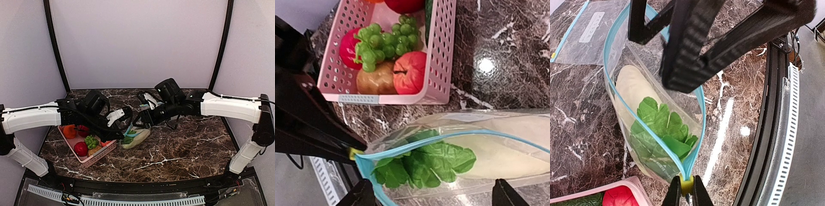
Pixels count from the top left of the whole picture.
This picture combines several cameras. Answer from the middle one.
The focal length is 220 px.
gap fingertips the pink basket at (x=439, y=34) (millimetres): 211
